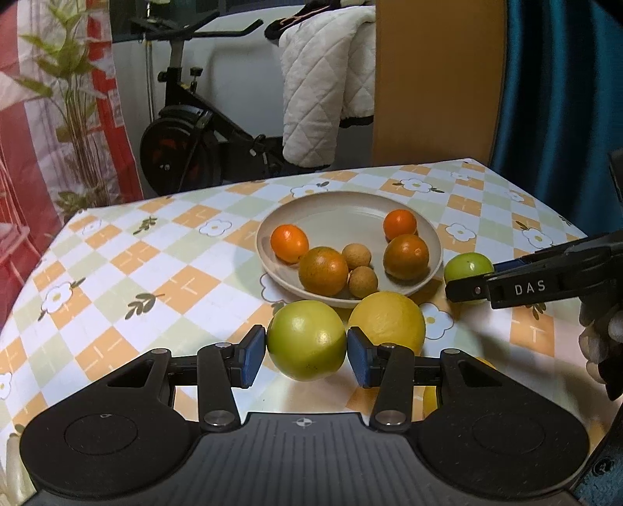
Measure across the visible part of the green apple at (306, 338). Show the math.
Real span ≈ 4.3 cm
Endpoints: (306, 300), (306, 380)
Span in pixels = 380 - 300 = 80 px
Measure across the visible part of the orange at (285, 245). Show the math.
Real span ≈ 3.7 cm
Endpoints: (276, 256), (301, 229)
Span in pixels = √((301 - 276)² + (256 - 229)²) = 37 px
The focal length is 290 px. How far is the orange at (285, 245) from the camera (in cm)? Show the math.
Distance = focal length · real span / span in pixels = 290 · 3.7 / 37 = 29.0 cm
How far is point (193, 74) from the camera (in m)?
0.93
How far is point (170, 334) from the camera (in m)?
0.24
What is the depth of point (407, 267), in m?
0.26
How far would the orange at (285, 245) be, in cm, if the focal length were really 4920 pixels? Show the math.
Distance = focal length · real span / span in pixels = 4920 · 3.7 / 37 = 492.0 cm
